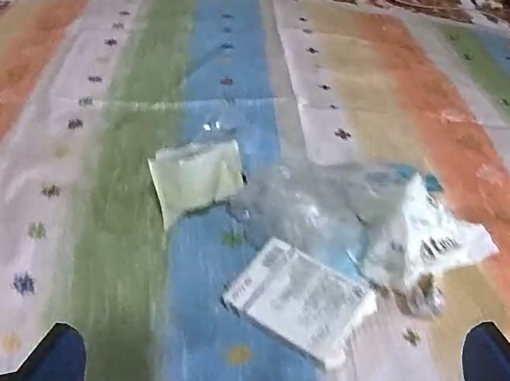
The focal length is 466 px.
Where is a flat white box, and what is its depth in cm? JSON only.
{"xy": [302, 299], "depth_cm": 35.4}
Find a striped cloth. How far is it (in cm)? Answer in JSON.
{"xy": [116, 186], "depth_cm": 46.2}
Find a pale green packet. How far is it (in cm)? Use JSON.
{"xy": [196, 175], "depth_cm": 41.6}
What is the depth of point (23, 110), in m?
0.54
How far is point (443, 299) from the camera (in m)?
0.37
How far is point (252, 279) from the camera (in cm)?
37.0
